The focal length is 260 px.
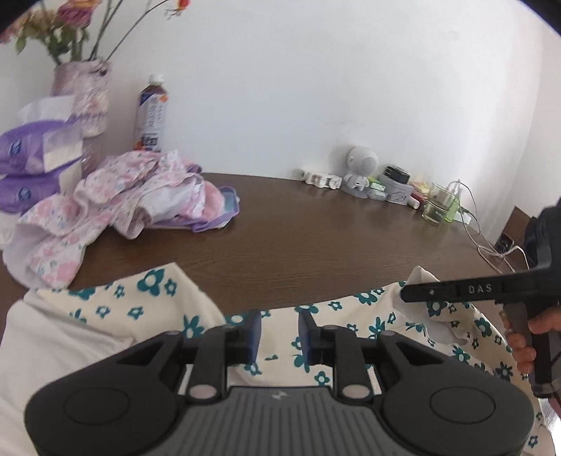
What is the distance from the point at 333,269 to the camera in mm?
344

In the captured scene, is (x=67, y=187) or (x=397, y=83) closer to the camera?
(x=67, y=187)

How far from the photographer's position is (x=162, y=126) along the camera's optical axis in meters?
0.430

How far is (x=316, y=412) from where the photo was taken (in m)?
0.053

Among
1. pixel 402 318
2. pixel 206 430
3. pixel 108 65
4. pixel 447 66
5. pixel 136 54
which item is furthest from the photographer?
pixel 447 66

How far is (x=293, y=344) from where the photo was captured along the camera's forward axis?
21.0 centimetres

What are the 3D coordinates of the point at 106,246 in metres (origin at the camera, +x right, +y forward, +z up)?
(-0.210, 0.266, 0.009)

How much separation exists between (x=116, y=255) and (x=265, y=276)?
0.588ft

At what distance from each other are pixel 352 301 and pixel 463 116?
942mm

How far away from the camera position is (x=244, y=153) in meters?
0.578

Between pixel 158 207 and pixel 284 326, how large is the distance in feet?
0.633

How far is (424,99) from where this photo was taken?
622 mm

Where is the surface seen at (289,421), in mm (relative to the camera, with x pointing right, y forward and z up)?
(2, 50, -38)

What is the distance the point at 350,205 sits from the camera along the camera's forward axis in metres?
0.591

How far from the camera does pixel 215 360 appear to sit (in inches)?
2.98

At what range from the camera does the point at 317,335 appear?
102 mm

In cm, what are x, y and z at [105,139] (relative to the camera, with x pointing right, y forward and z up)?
(-37.3, 42.7, 24.5)

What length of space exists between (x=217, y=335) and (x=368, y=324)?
0.195m

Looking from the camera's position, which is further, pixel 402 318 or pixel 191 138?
pixel 191 138

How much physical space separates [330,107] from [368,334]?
56.0cm

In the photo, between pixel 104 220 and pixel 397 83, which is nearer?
pixel 104 220

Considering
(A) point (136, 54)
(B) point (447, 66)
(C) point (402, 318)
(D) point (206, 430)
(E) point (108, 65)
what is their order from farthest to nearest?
1. (B) point (447, 66)
2. (A) point (136, 54)
3. (E) point (108, 65)
4. (C) point (402, 318)
5. (D) point (206, 430)

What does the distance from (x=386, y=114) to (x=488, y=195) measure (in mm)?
892
